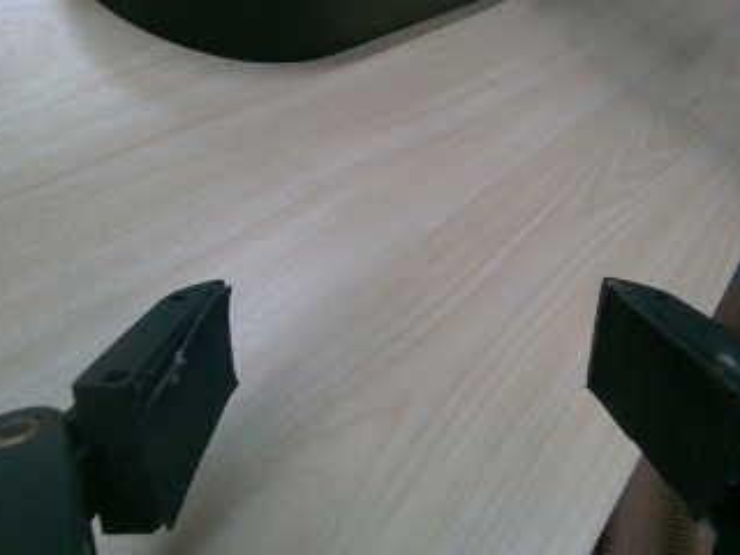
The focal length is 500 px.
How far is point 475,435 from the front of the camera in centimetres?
15.8

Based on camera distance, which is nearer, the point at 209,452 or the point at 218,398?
the point at 218,398

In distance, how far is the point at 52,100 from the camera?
0.165 m

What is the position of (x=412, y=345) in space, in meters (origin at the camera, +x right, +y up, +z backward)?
(0.014, -0.023, -0.167)

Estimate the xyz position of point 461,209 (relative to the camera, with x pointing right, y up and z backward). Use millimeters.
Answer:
(37, 28, -206)

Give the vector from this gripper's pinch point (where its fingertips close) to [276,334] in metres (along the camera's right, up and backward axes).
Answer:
(-0.037, -0.010, -0.039)

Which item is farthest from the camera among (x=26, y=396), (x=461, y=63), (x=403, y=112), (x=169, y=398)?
(x=461, y=63)

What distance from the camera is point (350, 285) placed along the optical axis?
170 millimetres

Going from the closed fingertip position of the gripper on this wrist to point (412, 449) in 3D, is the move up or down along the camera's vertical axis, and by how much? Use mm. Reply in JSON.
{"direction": "down", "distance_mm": 44}

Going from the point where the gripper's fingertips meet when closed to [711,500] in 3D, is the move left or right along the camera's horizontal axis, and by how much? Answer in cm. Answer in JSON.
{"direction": "right", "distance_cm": 3.9}

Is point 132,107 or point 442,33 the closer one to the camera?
point 132,107

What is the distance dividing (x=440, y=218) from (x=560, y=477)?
0.101m

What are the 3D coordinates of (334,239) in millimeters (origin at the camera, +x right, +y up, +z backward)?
(-13, 13, -177)

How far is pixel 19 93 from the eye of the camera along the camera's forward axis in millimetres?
162

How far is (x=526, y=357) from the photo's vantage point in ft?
0.590

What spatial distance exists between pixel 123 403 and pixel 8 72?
0.525 feet

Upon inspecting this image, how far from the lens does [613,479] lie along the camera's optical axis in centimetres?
16.7

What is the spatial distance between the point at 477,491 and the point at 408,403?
0.033 metres

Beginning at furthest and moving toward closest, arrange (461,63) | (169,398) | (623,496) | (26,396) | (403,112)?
(461,63) > (403,112) > (623,496) > (26,396) > (169,398)

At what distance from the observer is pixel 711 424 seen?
0.227ft

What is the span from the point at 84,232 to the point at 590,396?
0.580 feet

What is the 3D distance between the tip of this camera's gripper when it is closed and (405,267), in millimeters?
69

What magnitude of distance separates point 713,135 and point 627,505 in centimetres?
25.5

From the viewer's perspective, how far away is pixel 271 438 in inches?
5.40

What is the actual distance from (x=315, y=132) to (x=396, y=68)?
66 millimetres

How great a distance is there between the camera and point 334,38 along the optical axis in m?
0.218

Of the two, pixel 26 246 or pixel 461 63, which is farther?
pixel 461 63
